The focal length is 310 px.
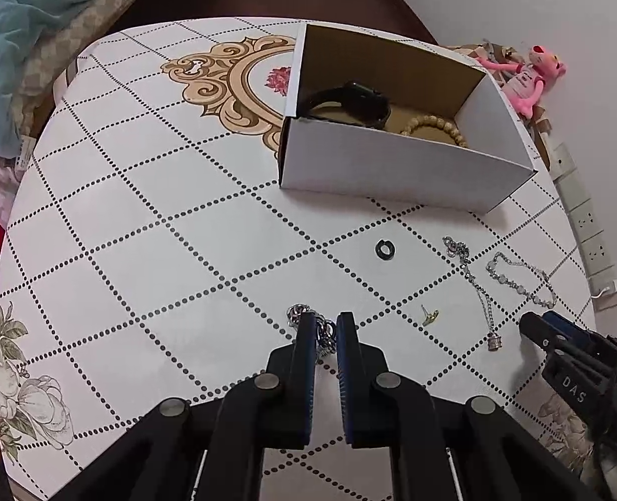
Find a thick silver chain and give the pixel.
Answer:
(326, 336)

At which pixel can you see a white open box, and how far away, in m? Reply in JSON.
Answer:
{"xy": [401, 172], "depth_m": 0.191}

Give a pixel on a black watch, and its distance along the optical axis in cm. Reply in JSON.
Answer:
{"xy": [351, 104], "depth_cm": 24.1}

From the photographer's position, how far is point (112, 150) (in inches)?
8.16

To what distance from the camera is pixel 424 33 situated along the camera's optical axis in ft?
3.714

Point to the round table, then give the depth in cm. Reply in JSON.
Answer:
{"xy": [147, 227], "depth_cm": 19.0}

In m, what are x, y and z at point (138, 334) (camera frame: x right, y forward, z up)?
(-0.105, 0.164, -0.052)

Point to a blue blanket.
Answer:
[22, 12]

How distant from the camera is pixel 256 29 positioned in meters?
0.297

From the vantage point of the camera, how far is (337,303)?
0.630ft

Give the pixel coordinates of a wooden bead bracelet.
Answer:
(436, 129)

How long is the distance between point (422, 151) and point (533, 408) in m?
0.224

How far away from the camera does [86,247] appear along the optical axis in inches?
6.95

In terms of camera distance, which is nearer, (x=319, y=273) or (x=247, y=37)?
(x=319, y=273)

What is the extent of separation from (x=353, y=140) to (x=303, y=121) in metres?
0.032

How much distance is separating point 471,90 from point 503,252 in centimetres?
16.0

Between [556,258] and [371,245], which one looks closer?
[371,245]

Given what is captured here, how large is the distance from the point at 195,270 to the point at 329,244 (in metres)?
0.090

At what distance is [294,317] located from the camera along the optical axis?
18.5 centimetres

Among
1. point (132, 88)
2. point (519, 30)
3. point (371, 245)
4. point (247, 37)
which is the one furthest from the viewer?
point (519, 30)

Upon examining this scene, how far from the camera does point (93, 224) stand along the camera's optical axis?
18.3 cm

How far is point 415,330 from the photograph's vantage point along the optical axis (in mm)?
192

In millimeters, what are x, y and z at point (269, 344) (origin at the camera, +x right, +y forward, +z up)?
(-23, 176, -56)
